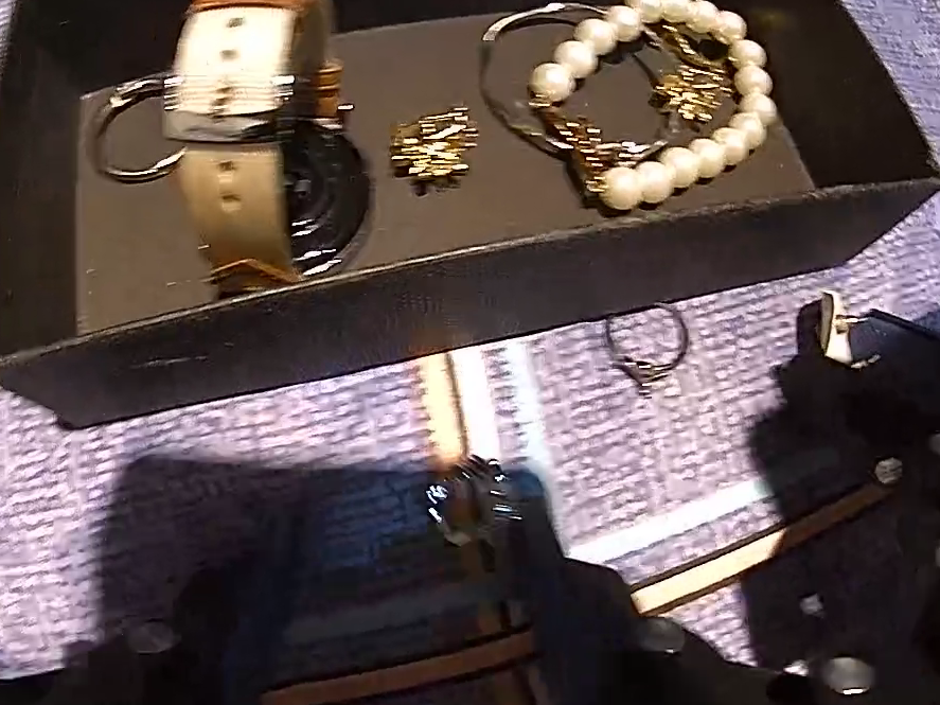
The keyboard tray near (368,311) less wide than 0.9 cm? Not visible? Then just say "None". None
Locate a black tray with one point. Not visible? Then just say "None". (410,323)
camera to the gold brooch near (432,148) distance pls
Not visible? Then just say "None". From the lens, the gold brooch near (432,148) is about 14.3 cm away.
